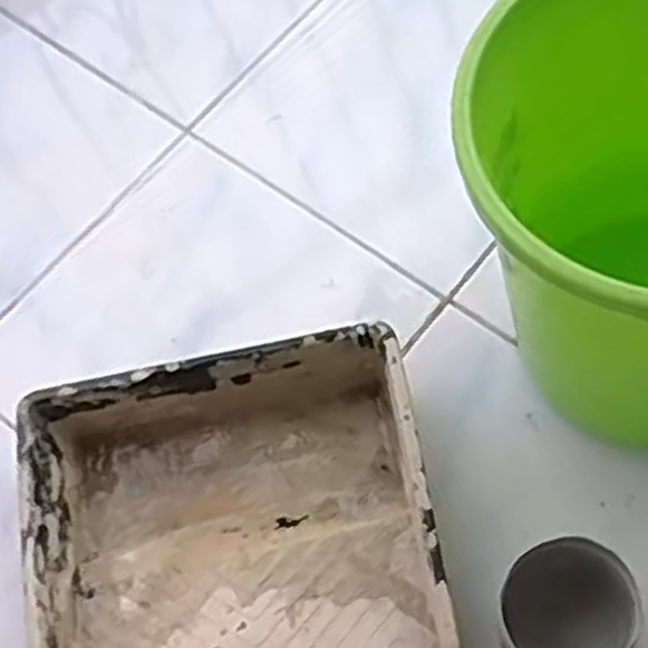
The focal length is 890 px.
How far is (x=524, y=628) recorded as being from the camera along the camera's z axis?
1.949 feet

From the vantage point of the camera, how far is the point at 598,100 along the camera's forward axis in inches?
26.75

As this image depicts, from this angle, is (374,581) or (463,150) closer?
(463,150)

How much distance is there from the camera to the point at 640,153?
68.1 centimetres

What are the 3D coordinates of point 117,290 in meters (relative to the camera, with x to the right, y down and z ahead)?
(-0.175, -0.024, 0.841)

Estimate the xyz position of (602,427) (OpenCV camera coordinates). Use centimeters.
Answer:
(22.3, 8.2, 68.4)

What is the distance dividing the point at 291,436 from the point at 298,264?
0.168 m

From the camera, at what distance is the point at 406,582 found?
0.621 m

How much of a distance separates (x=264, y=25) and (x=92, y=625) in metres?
1.136

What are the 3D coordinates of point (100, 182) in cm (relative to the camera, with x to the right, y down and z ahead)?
(-33.2, -20.8, 151.3)

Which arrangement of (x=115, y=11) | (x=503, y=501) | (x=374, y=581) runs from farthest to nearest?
(x=115, y=11) → (x=503, y=501) → (x=374, y=581)

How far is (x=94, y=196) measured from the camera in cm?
151.2

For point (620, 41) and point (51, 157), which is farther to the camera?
point (51, 157)

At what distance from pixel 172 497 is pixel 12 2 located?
2.678 feet

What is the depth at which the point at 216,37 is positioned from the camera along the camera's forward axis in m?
1.520

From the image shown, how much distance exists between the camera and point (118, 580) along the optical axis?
0.668 meters

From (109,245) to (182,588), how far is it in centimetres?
34.4

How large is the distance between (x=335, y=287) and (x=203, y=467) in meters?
0.197

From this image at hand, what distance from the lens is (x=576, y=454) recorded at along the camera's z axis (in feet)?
2.237

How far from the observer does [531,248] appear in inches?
18.83

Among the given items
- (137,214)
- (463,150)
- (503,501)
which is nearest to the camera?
(463,150)

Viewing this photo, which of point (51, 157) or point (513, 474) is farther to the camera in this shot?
point (51, 157)

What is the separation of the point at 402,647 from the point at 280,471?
177mm
